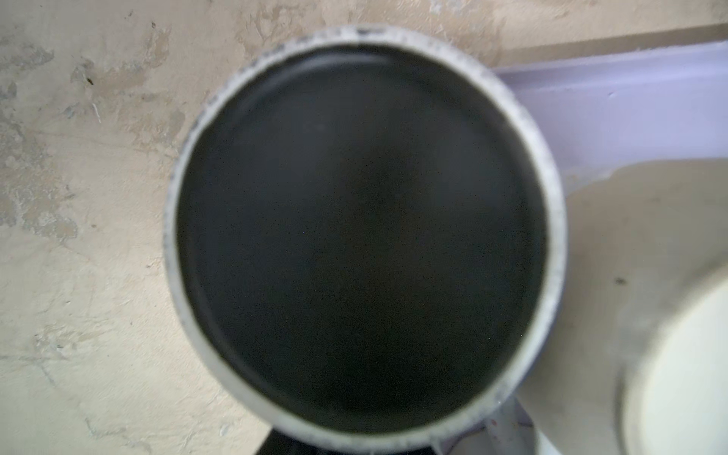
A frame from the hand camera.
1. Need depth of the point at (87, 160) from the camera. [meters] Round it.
Somewhere near 0.17 m.
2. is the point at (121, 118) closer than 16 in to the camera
Yes
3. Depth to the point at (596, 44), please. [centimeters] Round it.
Somewhere near 13 cm.
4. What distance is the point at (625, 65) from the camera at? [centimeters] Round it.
12 cm.
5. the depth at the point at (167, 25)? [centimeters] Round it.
15 cm from the camera.
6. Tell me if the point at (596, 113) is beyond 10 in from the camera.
No
